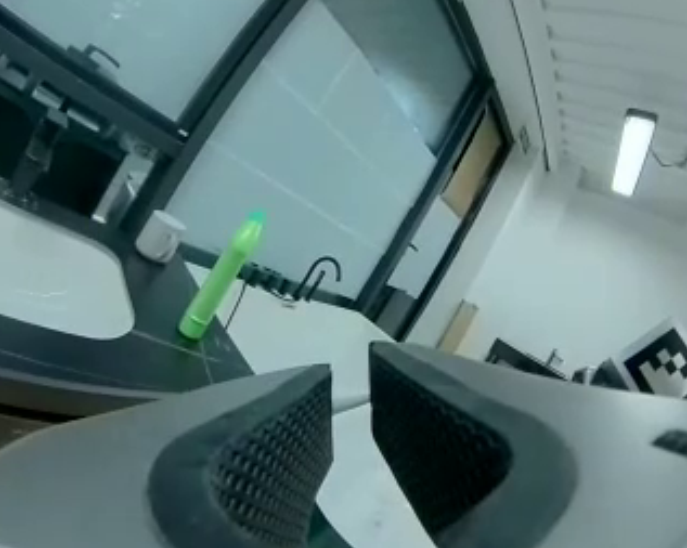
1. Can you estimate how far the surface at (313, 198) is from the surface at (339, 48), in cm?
~77cm.
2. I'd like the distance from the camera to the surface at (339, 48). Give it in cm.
~128cm.
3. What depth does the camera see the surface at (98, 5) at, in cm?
~65cm.
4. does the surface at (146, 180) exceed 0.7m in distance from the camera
Yes.
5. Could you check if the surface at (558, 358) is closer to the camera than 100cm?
No.
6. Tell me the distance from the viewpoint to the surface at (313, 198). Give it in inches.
~66in.
